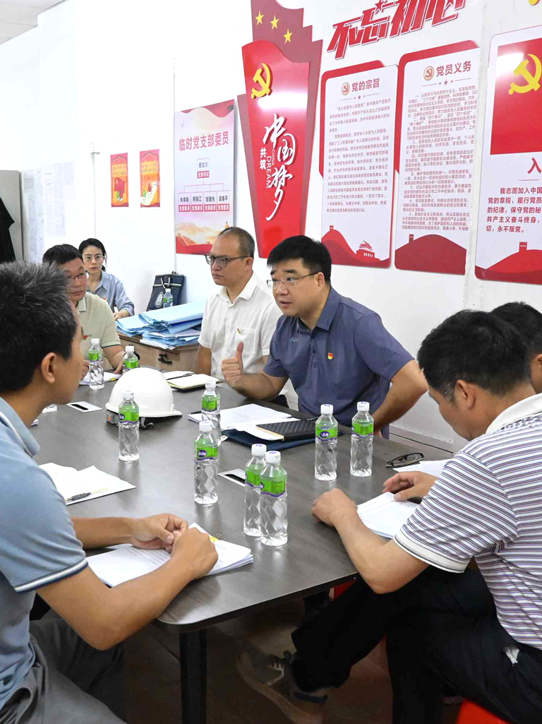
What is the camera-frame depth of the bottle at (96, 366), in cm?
314.4
